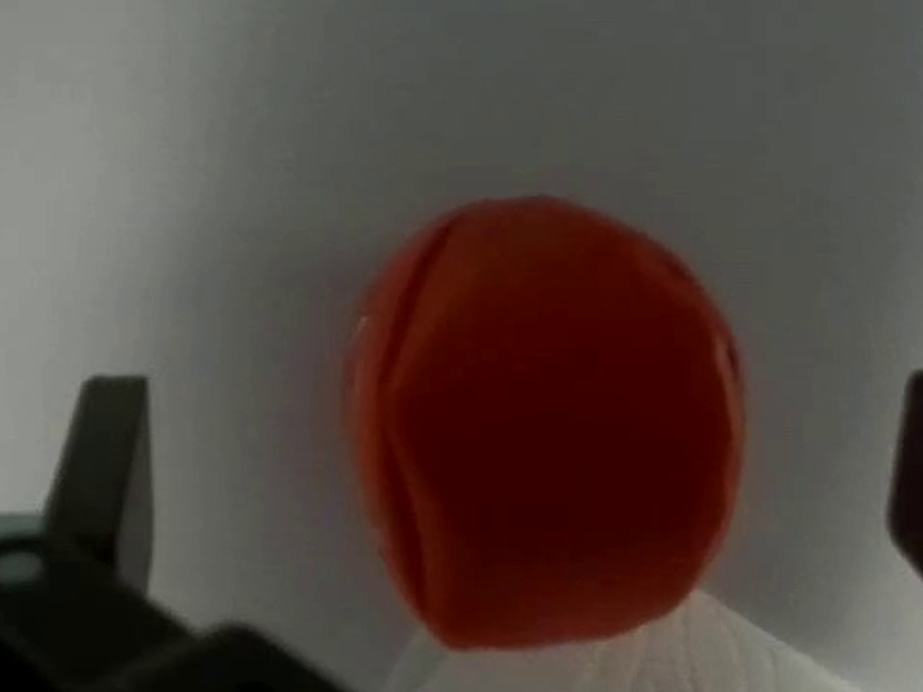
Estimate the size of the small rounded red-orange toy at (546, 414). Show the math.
Physical span: about 5.7 cm
Opposite edges: (519, 198), (574, 639)
Span in the image = sqrt((574 - 519)^2 + (639 - 198)^2) = 444 px
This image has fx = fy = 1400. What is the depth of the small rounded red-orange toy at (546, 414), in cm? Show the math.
Distance = focal length * physical span / span in the image = 1400 * 5.7 / 444 = 18.0 cm
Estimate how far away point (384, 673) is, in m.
0.211
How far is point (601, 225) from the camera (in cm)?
18.0
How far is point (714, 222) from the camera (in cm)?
20.9
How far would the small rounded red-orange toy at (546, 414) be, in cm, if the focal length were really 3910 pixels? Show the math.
Distance = focal length * physical span / span in the image = 3910 * 5.7 / 444 = 50.2 cm
